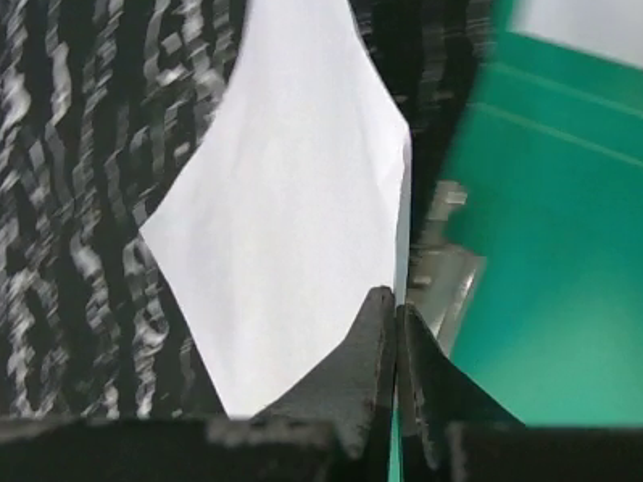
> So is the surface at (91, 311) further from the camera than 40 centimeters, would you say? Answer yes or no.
yes
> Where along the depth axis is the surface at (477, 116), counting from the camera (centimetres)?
30.9 centimeters
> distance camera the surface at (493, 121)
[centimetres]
30.4 centimeters
